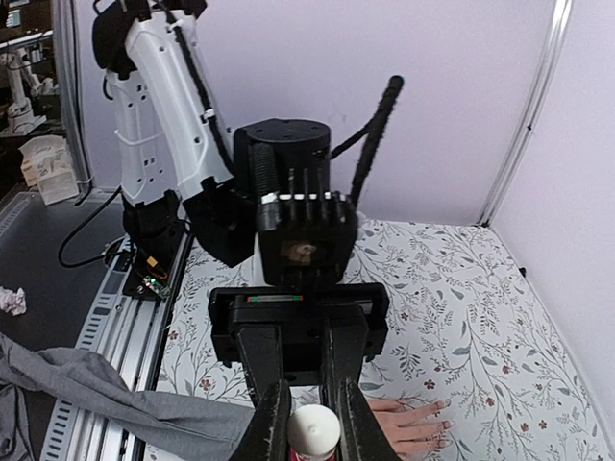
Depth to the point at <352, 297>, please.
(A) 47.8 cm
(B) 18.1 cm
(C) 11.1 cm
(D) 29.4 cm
B
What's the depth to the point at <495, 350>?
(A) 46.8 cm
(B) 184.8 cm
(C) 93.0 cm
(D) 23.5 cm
A
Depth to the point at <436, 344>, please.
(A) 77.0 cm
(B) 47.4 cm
B
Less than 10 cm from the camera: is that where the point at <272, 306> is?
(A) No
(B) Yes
A
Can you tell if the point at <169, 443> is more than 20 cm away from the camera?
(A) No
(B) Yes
B
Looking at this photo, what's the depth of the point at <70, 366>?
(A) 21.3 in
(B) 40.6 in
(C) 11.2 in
C
